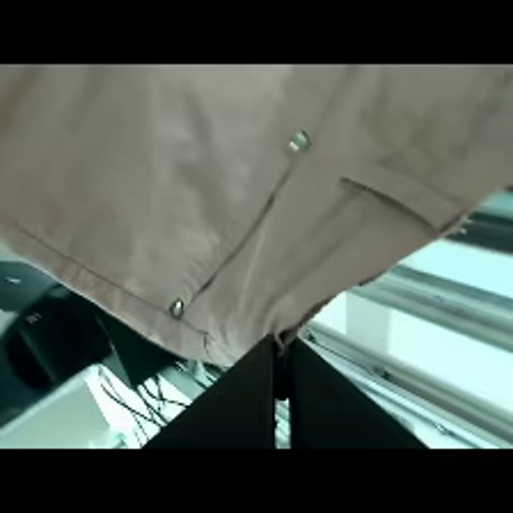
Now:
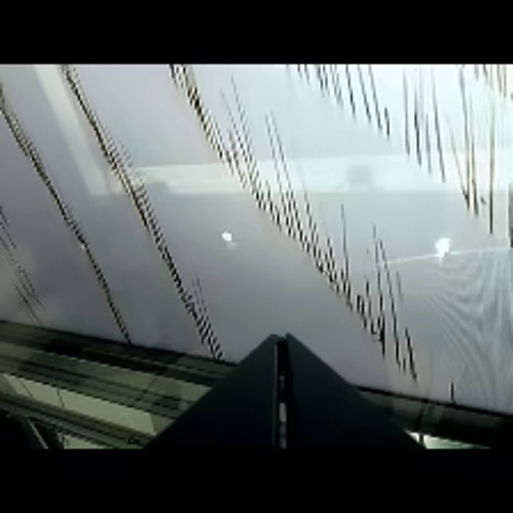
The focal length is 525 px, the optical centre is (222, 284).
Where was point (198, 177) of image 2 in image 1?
out of view
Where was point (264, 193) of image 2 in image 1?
out of view
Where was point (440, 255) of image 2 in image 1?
out of view
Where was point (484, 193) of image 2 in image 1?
out of view
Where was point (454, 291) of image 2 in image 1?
out of view
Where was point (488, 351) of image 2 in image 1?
out of view
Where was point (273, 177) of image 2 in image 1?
out of view
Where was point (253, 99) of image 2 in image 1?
out of view
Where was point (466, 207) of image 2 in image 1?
out of view
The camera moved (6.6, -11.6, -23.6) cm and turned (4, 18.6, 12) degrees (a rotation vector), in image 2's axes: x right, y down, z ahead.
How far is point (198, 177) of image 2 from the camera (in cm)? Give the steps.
Match in image 1: out of view, so can't triangulate
Depth ≈ 37.3 cm
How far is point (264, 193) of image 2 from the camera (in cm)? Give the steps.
Match in image 1: out of view, so can't triangulate
Depth ≈ 35.7 cm
